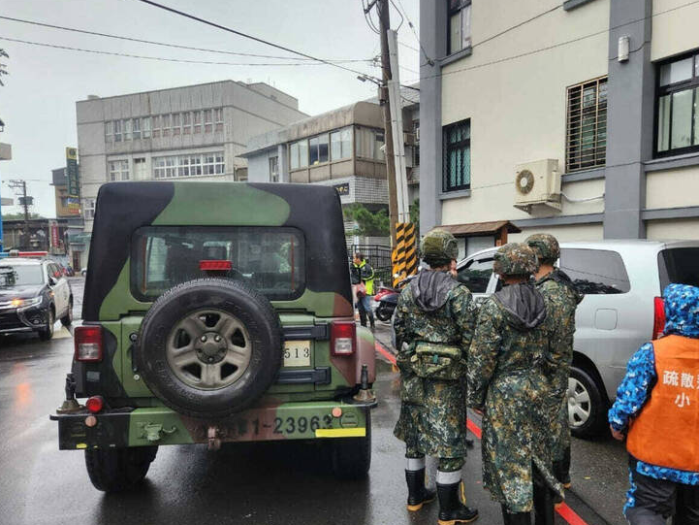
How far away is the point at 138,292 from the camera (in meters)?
3.38

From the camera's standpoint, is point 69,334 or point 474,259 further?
point 69,334

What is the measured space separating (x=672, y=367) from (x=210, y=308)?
241cm

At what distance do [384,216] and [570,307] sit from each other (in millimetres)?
16707

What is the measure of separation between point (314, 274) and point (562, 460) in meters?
2.12

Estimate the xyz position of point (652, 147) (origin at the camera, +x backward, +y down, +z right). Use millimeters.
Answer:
(-9174, -2136, 5621)

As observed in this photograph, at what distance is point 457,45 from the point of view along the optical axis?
1375cm

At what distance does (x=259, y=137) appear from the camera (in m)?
29.8

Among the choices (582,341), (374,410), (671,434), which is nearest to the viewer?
(671,434)

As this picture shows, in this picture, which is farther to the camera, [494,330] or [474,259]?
[474,259]

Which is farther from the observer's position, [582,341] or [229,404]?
[582,341]

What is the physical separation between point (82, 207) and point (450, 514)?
52379 millimetres

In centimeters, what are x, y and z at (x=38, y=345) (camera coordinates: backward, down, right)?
(-1015, 169, -628)

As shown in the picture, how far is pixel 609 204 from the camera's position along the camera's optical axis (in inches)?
376

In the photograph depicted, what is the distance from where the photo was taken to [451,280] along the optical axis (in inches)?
126

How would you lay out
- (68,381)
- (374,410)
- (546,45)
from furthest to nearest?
(546,45)
(374,410)
(68,381)

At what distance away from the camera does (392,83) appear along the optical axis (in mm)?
11343

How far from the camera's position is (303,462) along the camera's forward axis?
420cm

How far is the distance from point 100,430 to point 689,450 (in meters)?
3.17

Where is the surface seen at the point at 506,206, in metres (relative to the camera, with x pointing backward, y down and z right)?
(-11.99, -1.36, 3.79)

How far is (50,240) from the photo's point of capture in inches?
2164

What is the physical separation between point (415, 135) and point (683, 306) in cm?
2255

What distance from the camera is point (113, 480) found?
359 centimetres
